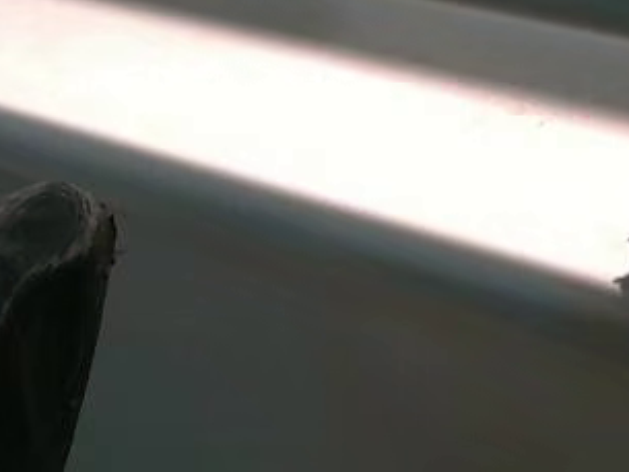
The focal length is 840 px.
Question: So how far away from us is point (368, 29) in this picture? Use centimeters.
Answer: 13.6 cm.

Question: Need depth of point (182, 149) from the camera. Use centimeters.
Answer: 12.1 cm.

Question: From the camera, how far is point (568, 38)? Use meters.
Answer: 0.123 m.

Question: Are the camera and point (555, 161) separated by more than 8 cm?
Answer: Yes.

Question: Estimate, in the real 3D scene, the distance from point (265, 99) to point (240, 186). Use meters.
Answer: 0.019 m.

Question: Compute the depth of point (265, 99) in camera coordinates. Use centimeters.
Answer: 12.7 cm.

